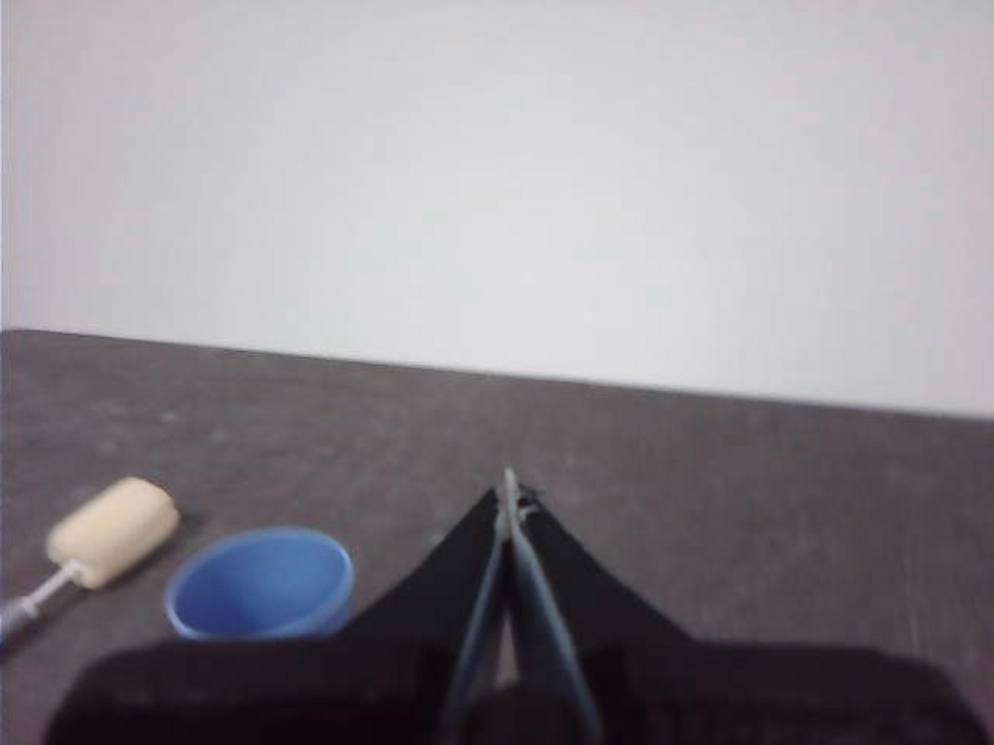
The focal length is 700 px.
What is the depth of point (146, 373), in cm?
82.3
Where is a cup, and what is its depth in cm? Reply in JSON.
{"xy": [271, 582], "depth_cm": 37.4}
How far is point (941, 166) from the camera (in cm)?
63.1
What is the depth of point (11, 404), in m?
0.746
